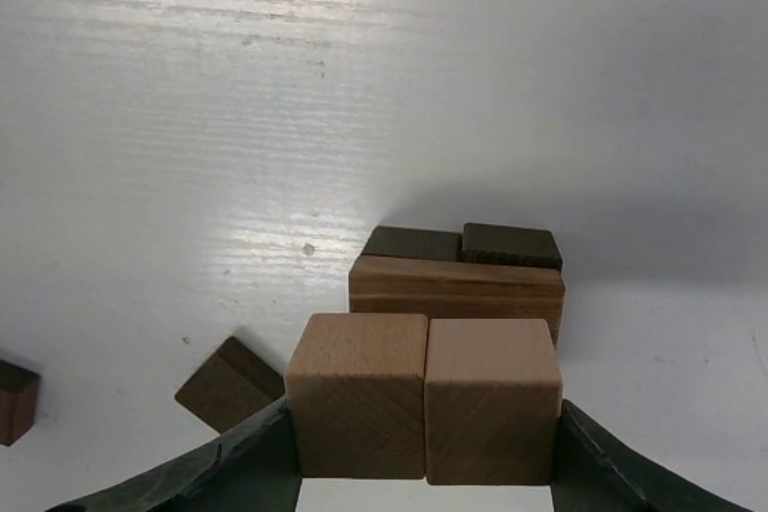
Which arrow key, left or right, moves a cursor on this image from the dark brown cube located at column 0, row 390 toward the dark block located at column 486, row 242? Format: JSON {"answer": "right"}
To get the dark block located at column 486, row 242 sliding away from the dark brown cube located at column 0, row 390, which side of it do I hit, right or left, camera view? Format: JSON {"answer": "left"}
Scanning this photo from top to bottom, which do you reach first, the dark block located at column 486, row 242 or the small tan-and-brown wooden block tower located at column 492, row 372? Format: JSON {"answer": "the dark block"}
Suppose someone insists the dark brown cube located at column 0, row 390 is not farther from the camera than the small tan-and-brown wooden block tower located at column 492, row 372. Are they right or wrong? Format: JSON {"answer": "wrong"}
